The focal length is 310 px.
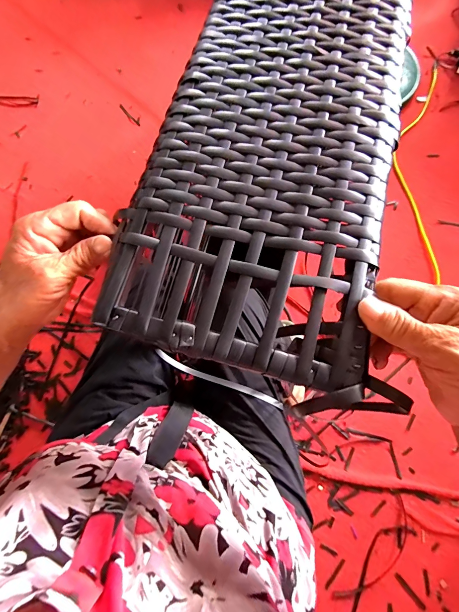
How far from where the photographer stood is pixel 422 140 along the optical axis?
1.04 meters

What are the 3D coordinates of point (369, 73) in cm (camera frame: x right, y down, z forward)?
(11.9, -19.9, 24.3)

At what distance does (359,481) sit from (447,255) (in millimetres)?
711

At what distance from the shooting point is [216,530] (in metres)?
0.28

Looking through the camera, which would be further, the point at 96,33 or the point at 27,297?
the point at 96,33

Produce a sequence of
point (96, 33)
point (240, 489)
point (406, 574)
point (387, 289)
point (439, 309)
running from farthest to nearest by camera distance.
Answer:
point (96, 33) → point (406, 574) → point (240, 489) → point (387, 289) → point (439, 309)

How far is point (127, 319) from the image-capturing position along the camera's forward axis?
0.21 metres

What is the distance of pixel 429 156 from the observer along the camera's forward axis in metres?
1.04

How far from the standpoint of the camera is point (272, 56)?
0.819ft

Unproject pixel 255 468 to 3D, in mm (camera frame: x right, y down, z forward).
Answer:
(30, 195, 405)

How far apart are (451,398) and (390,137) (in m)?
0.20

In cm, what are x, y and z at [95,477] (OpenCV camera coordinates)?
(-10.8, 13.4, 26.1)

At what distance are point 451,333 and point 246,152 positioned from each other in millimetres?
185

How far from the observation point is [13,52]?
109.3 centimetres

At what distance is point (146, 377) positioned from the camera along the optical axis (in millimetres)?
476

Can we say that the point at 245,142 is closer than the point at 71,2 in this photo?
Yes

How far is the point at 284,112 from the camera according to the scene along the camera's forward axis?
0.779 ft

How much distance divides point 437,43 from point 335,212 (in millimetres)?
1486

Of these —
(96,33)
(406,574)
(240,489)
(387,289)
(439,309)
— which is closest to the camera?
(439,309)

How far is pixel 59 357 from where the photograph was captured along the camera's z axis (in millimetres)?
882

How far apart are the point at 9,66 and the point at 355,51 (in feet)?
4.86

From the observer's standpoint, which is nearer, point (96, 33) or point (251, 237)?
point (251, 237)

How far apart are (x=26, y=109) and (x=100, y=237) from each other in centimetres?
123.8
